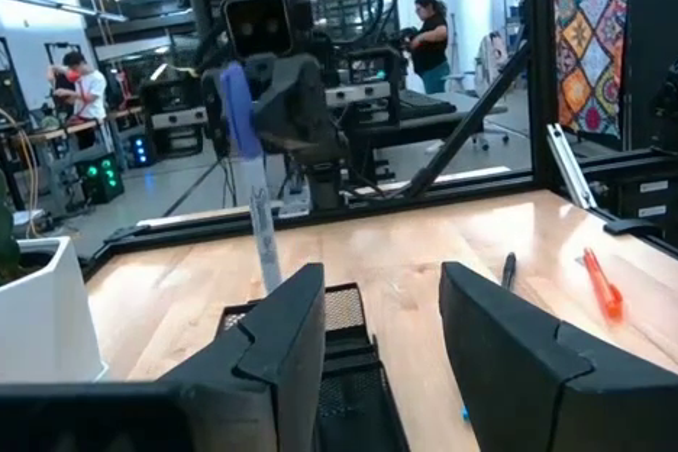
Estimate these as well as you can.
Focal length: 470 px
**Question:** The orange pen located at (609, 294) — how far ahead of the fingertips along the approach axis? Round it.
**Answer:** Something like 28 centimetres.

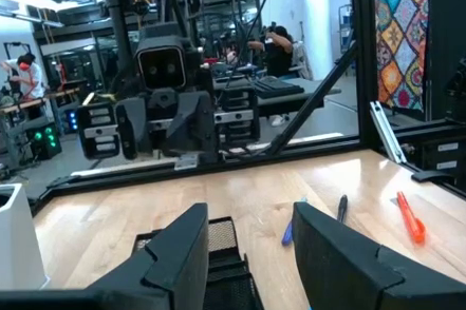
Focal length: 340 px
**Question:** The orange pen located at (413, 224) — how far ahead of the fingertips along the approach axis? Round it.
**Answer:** Something like 28 centimetres.

